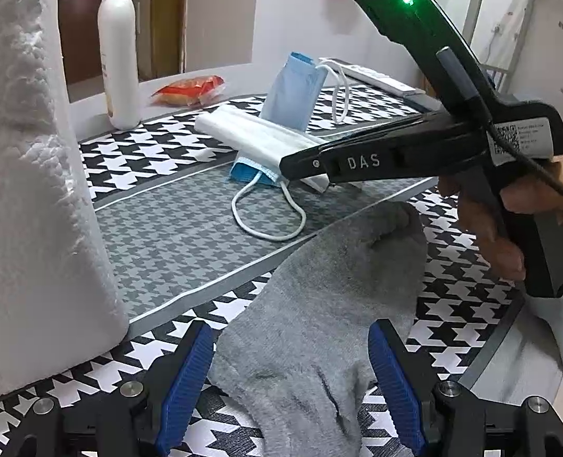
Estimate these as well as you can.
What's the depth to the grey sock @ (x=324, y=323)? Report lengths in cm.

15.2

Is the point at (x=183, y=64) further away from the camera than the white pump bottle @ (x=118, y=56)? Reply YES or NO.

YES

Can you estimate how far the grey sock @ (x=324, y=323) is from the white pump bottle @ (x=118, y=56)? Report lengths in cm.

29.1

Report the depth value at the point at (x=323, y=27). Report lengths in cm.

137.0

